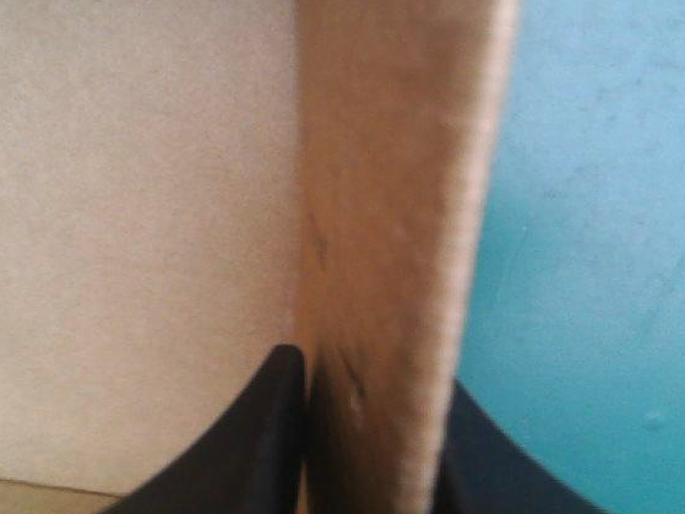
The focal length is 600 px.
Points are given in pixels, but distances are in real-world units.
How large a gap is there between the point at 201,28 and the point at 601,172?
0.353 ft

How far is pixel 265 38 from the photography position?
151 millimetres

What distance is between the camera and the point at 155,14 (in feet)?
0.498

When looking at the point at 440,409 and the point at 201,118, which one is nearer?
the point at 440,409

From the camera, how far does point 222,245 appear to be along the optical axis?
6.61 inches

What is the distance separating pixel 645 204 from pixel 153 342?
0.139 m

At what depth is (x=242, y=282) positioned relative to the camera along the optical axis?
170mm

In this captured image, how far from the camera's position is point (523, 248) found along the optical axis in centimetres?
16.1

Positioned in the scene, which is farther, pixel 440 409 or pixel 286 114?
pixel 286 114

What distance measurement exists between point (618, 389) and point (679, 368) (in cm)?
1.7

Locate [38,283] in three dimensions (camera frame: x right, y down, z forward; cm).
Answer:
(-8.7, 0.8, 17.6)

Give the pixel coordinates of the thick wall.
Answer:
(397, 210)

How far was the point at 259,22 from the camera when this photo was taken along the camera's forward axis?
0.492 ft

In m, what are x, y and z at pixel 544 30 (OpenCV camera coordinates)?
(0.049, -0.055, 0.145)

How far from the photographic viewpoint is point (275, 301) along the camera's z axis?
6.74 inches

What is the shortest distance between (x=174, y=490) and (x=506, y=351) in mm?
117

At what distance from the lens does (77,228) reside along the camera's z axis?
0.557ft
